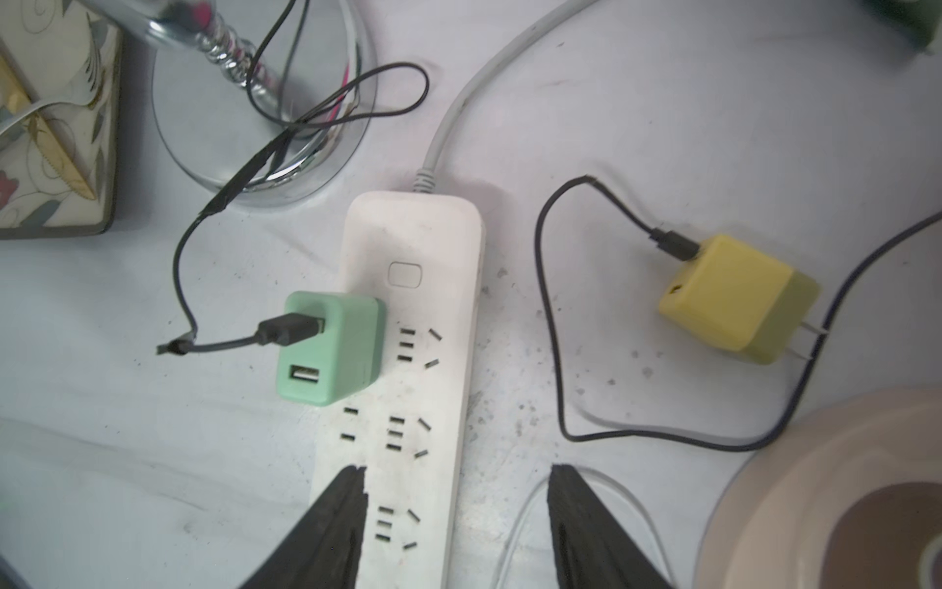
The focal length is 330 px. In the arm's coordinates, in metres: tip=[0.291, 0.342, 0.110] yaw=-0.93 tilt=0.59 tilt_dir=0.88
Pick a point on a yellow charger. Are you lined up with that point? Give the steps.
Yellow charger: at (733, 300)
Going straight down, the gripper lands at: (490, 409)
Offset right in the image ≈ 0.110 m
Offset up in the image ≈ 0.055 m
Image right, in the arm's axes = (cos(yaw), sin(yaw)) = (cos(-0.93), sin(-0.93)) = (0.598, -0.802)
Image up, in the arm's axes = (-sin(yaw), cos(yaw)) = (0.802, 0.598)
Move = offset right · image right + offset up · image up = 0.110 · (0.598, -0.802) + 0.055 · (0.802, 0.598) = (0.110, -0.055) m
Target = tip + move = (0.291, 0.342) + (0.110, -0.055) = (0.401, 0.287) m
Length of the move = √(0.110² + (-0.055)²) = 0.123 m
Lined up (within 0.02 m)? 0.123 ≥ 0.02, so no
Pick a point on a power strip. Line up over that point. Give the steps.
Power strip: at (407, 356)
Going straight down, the gripper lands at: (490, 409)
Offset right in the image ≈ -0.039 m
Offset up in the image ≈ 0.029 m
Image right, in the arm's axes = (cos(yaw), sin(yaw)) = (cos(-0.93), sin(-0.93)) = (0.598, -0.802)
Image up, in the arm's axes = (-sin(yaw), cos(yaw)) = (0.802, 0.598)
Move = offset right · image right + offset up · image up = -0.039 · (0.598, -0.802) + 0.029 · (0.802, 0.598) = (0.000, 0.049) m
Target = tip + move = (0.291, 0.342) + (0.000, 0.049) = (0.291, 0.391) m
Length of the move = √(0.000² + 0.049²) = 0.049 m
Lined up before moving (within 0.02 m)? 0.049 ≥ 0.02, so no
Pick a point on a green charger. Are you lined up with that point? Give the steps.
Green charger: at (327, 352)
Going straight down, the gripper lands at: (490, 409)
Offset right in the image ≈ -0.056 m
Offset up in the image ≈ 0.033 m
Image right, in the arm's axes = (cos(yaw), sin(yaw)) = (cos(-0.93), sin(-0.93)) = (0.598, -0.802)
Image up, in the arm's axes = (-sin(yaw), cos(yaw)) = (0.802, 0.598)
Move = offset right · image right + offset up · image up = -0.056 · (0.598, -0.802) + 0.033 · (0.802, 0.598) = (-0.007, 0.065) m
Target = tip + move = (0.291, 0.342) + (-0.007, 0.065) = (0.284, 0.407) m
Length of the move = √((-0.007)² + 0.065²) = 0.065 m
Lined up (within 0.02 m)? 0.065 ≥ 0.02, so no
